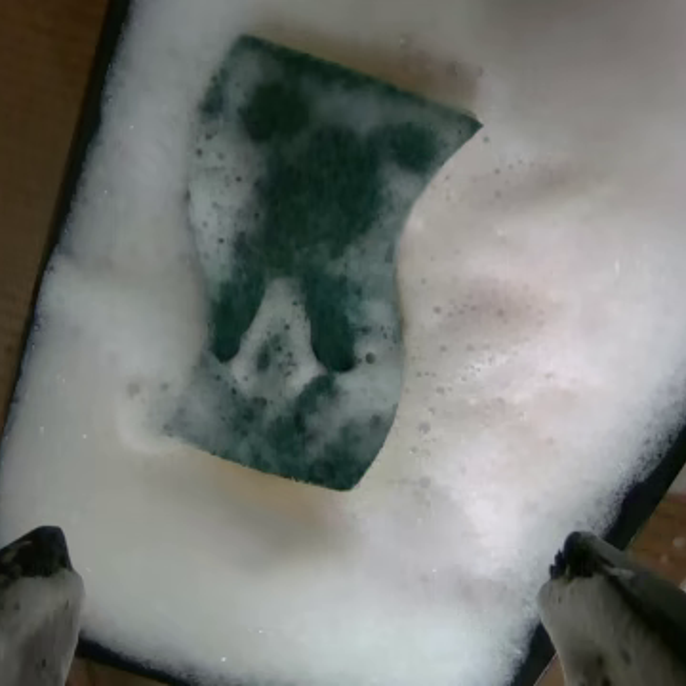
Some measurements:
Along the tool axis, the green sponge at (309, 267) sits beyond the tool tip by 10.6 cm.
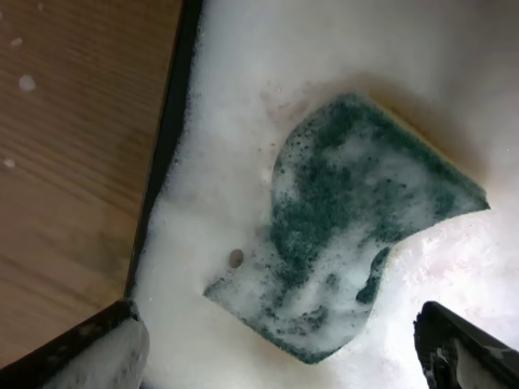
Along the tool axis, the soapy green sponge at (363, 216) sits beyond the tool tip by 6.8 cm.
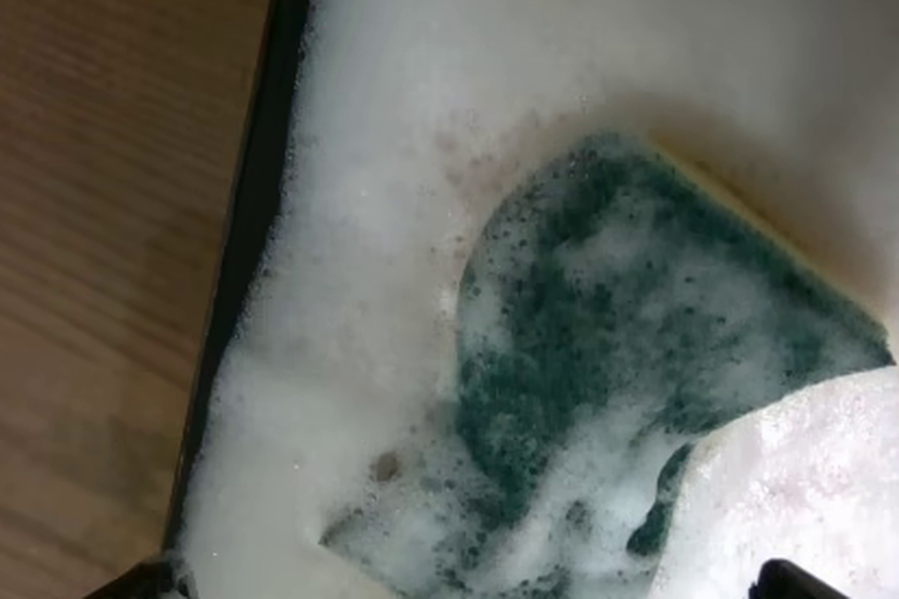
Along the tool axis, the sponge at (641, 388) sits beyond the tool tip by 7.3 cm.
